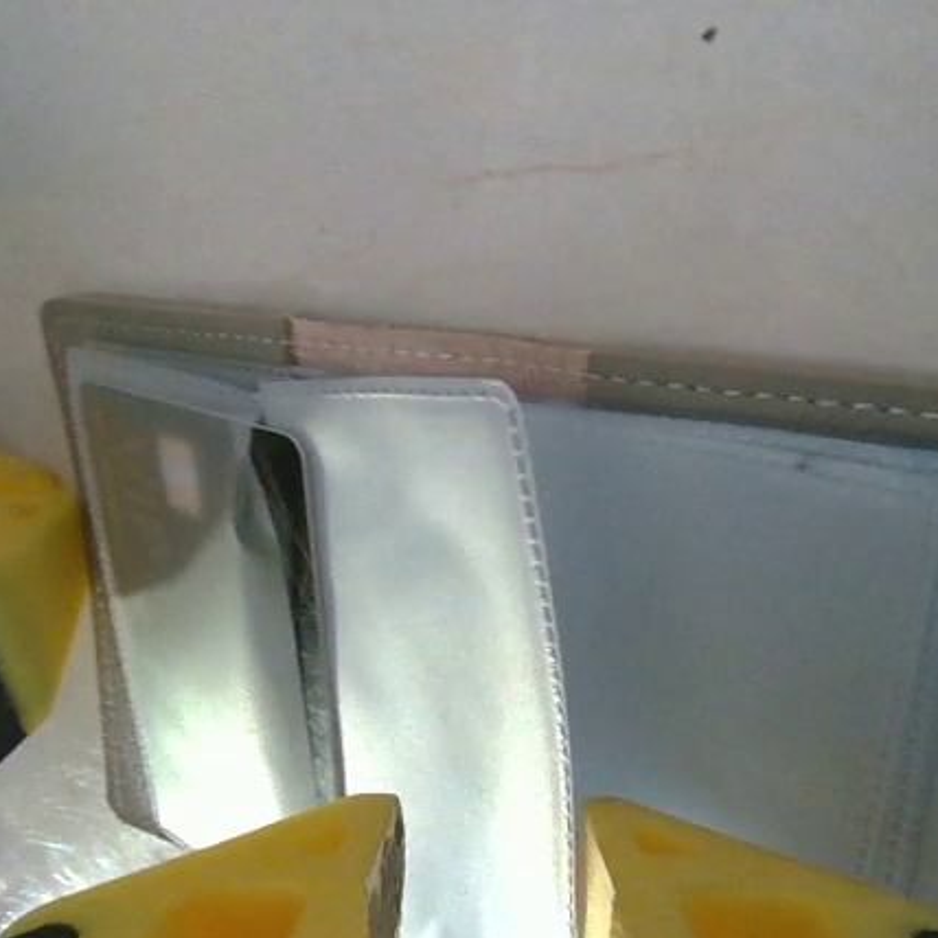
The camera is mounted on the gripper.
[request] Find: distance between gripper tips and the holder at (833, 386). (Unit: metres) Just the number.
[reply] 0.059
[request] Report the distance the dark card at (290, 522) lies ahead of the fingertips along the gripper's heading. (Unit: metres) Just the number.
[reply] 0.042
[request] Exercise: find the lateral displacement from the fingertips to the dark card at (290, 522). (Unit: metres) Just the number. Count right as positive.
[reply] -0.029
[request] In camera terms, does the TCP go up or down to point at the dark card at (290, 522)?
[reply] up
